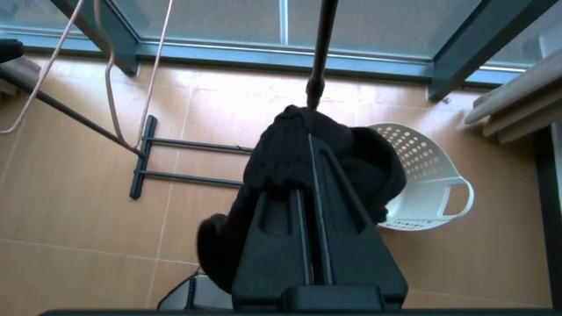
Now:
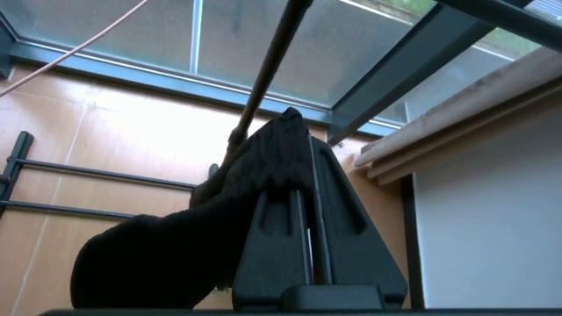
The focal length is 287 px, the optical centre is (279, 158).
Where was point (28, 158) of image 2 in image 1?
[155, 136]
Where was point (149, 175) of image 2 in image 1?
[247, 145]
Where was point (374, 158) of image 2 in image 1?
[490, 112]
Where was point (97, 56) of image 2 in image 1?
[197, 43]
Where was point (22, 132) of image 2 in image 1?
[149, 116]
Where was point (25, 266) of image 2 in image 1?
[161, 222]
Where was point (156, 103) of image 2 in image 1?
[248, 78]
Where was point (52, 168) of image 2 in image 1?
[172, 143]
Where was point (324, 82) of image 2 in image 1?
[421, 28]
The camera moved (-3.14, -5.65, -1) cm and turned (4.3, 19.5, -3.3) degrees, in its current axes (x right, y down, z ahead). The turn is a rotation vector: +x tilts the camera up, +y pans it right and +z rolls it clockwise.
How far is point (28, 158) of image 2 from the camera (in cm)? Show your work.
Same point in image 1: (155, 136)
Lens distortion: small
With the camera's turn undone = (155, 136) rotated by (-4.3, -19.5, 3.3) degrees = (15, 143)
Parallax in y = 143 - 158 = -15 px
Pixels from centre = 143 - 158 = -15 px
Depth = (focal length * move down - pixels from centre * move ahead) / parallax = (287 * (-5.65) - (-15) * (-1)) / (-15) = (-1621.55 - 15) / (-15) = -1636.55 / (-15) = 109.1 cm
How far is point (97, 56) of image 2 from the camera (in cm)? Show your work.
Same point in image 1: (197, 43)
Lens distortion: small
With the camera's turn undone = (197, 43) rotated by (-4.3, -19.5, 3.3) degrees = (87, 42)
Parallax in y = 42 - 56 = -14 px
Pixels from centre = 42 - 158 = -116 px
Depth = (focal length * move down - pixels from centre * move ahead) / parallax = (287 * (-5.65) - (-116) * (-1)) / (-14) = (-1621.55 - 116) / (-14) = -1737.55 / (-14) = 124.1 cm
